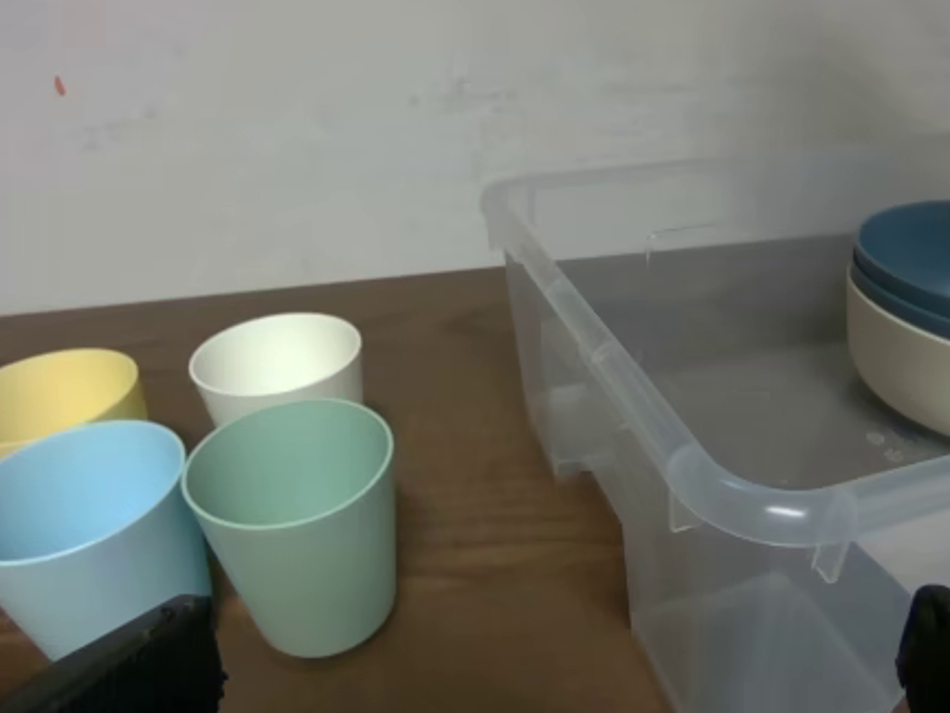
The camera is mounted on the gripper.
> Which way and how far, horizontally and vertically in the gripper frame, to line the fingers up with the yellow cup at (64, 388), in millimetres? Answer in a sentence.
It's 228 mm to the left and 81 mm down in the gripper's frame.
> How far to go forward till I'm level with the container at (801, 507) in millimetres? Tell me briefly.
63 mm more.
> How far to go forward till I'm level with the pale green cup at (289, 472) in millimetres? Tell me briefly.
187 mm more.
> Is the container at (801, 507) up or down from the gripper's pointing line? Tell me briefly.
It's down in the gripper's frame.
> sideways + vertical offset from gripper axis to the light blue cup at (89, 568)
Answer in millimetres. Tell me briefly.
You'd move 152 mm to the left and 89 mm down.
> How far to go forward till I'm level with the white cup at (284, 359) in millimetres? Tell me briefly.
260 mm more.
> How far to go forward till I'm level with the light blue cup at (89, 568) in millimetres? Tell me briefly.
112 mm more.
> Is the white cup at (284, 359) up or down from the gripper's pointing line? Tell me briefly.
You'd move down.
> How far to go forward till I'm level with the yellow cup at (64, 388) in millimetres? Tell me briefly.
228 mm more.
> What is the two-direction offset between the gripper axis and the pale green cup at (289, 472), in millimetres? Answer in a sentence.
It's 110 mm to the left and 101 mm down in the gripper's frame.
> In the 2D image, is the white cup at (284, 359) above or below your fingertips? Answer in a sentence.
The white cup at (284, 359) appears above the fingertips in the 2D image.
